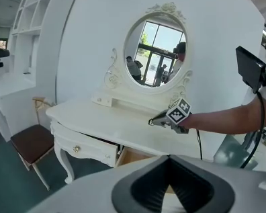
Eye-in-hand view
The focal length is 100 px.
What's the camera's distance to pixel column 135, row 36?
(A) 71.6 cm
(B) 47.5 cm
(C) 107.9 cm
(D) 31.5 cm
(A)

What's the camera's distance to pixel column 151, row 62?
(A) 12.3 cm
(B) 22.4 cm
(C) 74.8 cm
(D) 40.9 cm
(C)

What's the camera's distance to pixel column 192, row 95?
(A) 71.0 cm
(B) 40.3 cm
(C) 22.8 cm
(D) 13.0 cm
(A)

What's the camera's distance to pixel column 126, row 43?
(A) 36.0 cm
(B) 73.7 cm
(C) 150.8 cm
(B)

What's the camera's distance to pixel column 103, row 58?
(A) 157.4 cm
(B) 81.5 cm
(B)

